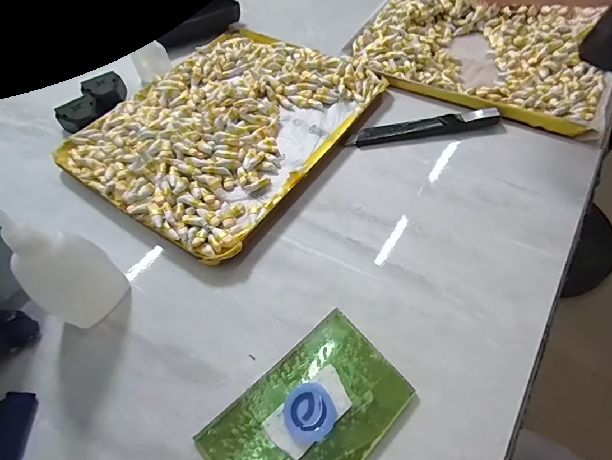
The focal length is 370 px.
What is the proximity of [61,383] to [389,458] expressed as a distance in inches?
7.51

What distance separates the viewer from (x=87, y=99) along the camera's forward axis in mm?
344

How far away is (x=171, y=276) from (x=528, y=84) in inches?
13.47

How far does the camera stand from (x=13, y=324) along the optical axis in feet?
0.73

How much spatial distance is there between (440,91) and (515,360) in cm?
23.5

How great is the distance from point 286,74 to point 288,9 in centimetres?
16.7

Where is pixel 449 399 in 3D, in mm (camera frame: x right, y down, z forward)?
(78, 92, 199)

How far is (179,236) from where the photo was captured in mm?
258

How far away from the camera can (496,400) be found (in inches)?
7.78

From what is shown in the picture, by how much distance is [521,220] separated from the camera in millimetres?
262

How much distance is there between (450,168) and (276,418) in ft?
0.73

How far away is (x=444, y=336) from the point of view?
0.721ft

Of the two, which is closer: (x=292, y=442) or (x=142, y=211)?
(x=292, y=442)

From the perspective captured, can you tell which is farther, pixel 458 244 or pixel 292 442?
pixel 458 244

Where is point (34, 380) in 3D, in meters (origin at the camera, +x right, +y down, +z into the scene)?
(-0.162, 0.090, 0.218)

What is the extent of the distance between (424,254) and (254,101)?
7.95 inches

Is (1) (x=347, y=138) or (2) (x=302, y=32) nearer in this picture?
(1) (x=347, y=138)

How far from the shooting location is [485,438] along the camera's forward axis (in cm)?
18.8

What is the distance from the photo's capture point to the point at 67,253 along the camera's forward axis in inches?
7.98

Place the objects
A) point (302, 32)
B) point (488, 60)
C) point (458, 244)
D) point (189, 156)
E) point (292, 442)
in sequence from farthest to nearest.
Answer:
point (302, 32) → point (488, 60) → point (189, 156) → point (458, 244) → point (292, 442)

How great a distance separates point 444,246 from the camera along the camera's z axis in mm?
256

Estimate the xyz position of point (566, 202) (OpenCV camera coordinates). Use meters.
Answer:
(0.191, -0.020, 0.268)

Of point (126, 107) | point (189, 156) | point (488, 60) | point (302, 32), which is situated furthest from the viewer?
point (302, 32)
